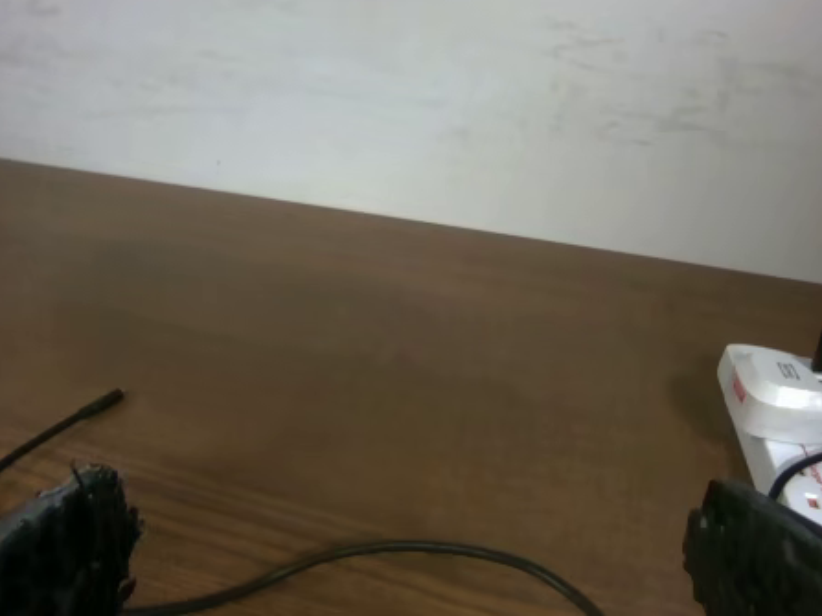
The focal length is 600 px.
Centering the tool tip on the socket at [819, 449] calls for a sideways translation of 22.2 cm to the right.
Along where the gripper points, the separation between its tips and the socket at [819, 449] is 19.1 cm.
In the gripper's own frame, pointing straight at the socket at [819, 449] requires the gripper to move down.
